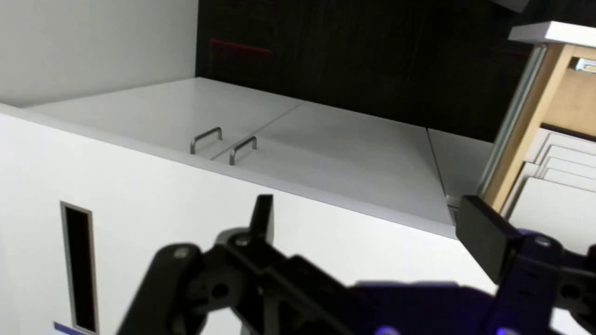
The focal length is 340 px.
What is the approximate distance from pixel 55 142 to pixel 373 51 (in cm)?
99.8

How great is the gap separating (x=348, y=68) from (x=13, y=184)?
1021 millimetres

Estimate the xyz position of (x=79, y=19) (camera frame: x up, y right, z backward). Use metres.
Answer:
(0.344, -0.507, -0.788)

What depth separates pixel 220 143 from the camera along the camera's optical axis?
691 millimetres

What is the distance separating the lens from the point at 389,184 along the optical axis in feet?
2.16

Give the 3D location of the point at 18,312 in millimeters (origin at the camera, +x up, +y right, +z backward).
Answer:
(-327, -638, -776)

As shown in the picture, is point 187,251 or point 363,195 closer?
point 187,251

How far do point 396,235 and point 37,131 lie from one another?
61.0 cm

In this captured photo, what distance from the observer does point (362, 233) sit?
49.7 cm

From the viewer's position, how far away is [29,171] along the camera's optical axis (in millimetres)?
618

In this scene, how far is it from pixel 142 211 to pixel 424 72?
3.350 ft

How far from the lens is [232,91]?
46.75 inches

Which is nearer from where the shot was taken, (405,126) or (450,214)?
(450,214)

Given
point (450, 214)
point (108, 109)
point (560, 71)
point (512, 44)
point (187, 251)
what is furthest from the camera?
point (512, 44)

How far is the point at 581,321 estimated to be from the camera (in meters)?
0.11

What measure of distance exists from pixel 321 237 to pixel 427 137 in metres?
0.69

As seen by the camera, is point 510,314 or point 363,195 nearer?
point 510,314

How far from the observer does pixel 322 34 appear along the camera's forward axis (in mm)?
1233

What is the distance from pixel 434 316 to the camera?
0.09m

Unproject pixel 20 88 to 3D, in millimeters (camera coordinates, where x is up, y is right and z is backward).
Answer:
(162, -561, -687)

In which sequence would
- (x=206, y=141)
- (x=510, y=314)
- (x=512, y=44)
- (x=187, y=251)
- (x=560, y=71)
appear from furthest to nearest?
(x=512, y=44)
(x=206, y=141)
(x=560, y=71)
(x=187, y=251)
(x=510, y=314)

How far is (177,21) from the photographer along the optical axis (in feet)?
3.79

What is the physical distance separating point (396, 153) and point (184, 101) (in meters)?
0.59
